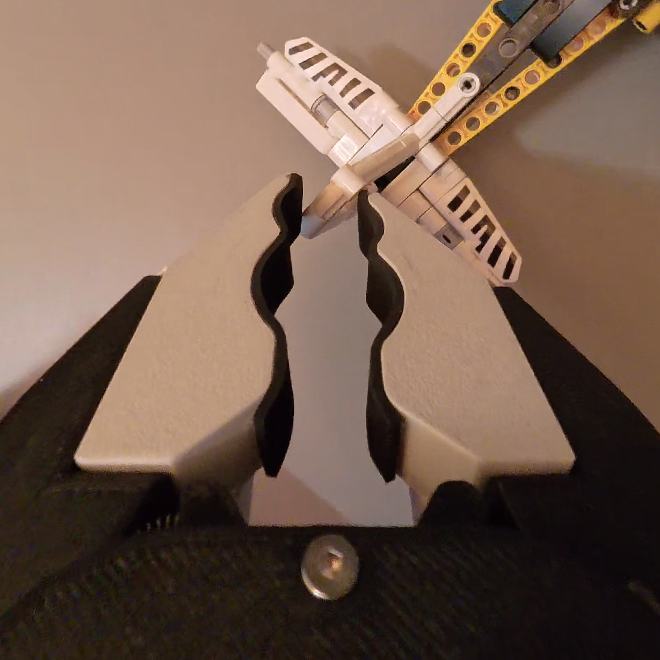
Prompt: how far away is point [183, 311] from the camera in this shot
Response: Somewhere near 8.9 cm.

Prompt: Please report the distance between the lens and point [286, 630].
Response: Depth: 5.2 cm.

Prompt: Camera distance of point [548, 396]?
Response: I'd say 7.6 cm.

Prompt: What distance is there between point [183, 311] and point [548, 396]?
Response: Approximately 6.2 cm.

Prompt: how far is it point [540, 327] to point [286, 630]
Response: Approximately 6.1 cm.

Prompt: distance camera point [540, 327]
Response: Around 8.6 cm.

